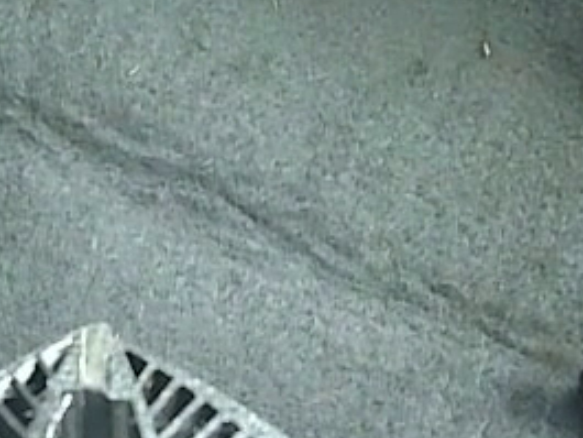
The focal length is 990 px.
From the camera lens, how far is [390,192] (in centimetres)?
29.5

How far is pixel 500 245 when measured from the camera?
11.61 inches

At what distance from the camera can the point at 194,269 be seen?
26.9cm

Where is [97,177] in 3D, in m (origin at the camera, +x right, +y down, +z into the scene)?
(-0.054, -0.012, 0.275)

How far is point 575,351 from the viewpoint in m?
0.283

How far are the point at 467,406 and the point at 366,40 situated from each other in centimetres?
12.2

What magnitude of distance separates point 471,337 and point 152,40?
12.8 cm

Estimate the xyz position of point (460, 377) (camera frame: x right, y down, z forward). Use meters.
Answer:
(0.045, 0.043, 0.272)

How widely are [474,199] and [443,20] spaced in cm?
7.0

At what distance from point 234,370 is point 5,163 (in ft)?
0.282

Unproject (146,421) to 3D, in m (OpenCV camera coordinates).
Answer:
(-0.017, 0.023, 0.114)

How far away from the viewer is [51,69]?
0.286m

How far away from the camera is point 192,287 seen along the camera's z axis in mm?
266

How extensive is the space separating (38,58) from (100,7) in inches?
1.06

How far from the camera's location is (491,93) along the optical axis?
325 mm

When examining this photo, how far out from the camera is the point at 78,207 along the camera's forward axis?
0.270 meters

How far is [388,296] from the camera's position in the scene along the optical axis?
27.9 centimetres

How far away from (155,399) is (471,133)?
0.211m
